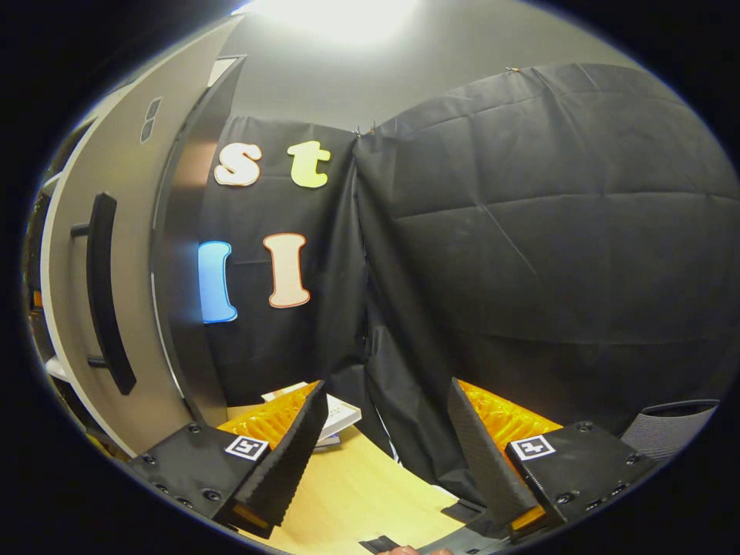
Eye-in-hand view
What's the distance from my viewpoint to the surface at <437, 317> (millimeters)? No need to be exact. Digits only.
708

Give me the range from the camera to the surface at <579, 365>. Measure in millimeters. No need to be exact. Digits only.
374

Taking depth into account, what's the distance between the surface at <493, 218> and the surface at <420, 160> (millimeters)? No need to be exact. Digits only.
353

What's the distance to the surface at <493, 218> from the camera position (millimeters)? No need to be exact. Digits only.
531

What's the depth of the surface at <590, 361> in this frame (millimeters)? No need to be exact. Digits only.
352

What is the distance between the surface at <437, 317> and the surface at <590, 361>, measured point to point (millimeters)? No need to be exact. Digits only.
464

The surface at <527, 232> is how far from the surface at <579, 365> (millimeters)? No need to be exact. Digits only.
379

